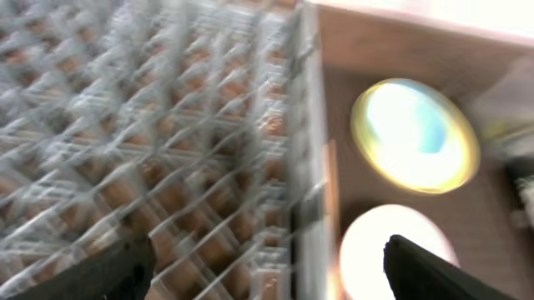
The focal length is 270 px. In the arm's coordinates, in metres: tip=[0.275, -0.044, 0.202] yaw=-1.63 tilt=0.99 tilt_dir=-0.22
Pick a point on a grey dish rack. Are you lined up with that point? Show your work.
Grey dish rack: at (162, 105)
Where the gripper would land if lowered vertically: (219, 283)
Gap right in the picture ≈ -0.090 m
Gap up in the picture ≈ 0.196 m
Picture right, in the arm's axes = (cos(yaw), sin(yaw)) = (cos(-1.63), sin(-1.63)) = (-0.059, -0.998)
Picture up, in the arm's axes = (-sin(yaw), cos(yaw)) = (0.998, -0.059)
Move = gap right * picture right + gap up * picture up = -0.090 * (-0.059, -0.998) + 0.196 * (0.998, -0.059) = (0.201, 0.078) m
New position = tip + move = (0.275, -0.044) + (0.201, 0.078) = (0.476, 0.034) m
Length of the move = sqrt(0.201^2 + 0.078^2) = 0.216 m
Lined up (within 0.02 m)? 0.216 >= 0.02, so no
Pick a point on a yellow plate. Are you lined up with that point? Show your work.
Yellow plate: at (429, 166)
Where the gripper would land if lowered vertically: (219, 283)
Gap right in the picture ≈ 0.290 m
Gap up in the picture ≈ 0.159 m
Picture right, in the arm's axes = (cos(yaw), sin(yaw)) = (cos(-1.63), sin(-1.63)) = (-0.059, -0.998)
Picture up, in the arm's axes = (-sin(yaw), cos(yaw)) = (0.998, -0.059)
Move = gap right * picture right + gap up * picture up = 0.290 * (-0.059, -0.998) + 0.159 * (0.998, -0.059) = (0.142, -0.299) m
New position = tip + move = (0.275, -0.044) + (0.142, -0.299) = (0.417, -0.343) m
Length of the move = sqrt(0.142^2 + (-0.299)^2) = 0.331 m
Lined up (within 0.02 m)? 0.331 >= 0.02, so no
